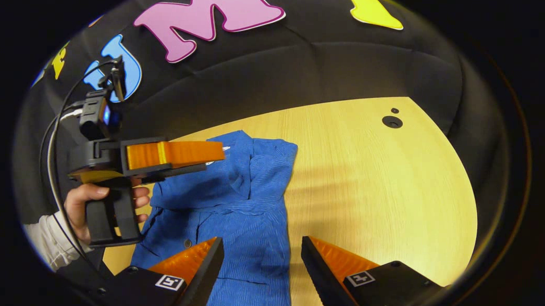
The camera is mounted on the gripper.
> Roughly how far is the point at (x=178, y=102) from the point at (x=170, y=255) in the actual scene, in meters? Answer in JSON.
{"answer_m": 0.548}
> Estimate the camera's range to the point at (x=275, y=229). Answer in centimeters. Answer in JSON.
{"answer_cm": 23.6}
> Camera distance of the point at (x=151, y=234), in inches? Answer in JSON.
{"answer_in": 11.5}
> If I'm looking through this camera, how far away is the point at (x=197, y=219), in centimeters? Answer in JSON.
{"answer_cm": 30.2}
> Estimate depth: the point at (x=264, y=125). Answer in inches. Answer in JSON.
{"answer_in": 20.5}
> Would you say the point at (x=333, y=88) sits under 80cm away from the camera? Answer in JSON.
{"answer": true}
